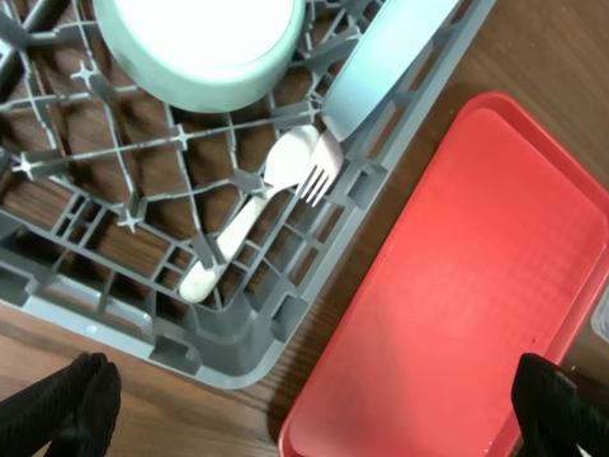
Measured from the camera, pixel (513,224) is 16.8 inches away.
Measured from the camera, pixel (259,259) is 12.9 inches away.
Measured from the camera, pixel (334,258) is 10.0 inches away.
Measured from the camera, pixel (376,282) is 15.2 inches away.
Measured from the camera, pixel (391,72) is 8.4 inches away.
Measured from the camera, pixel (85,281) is 11.5 inches away.
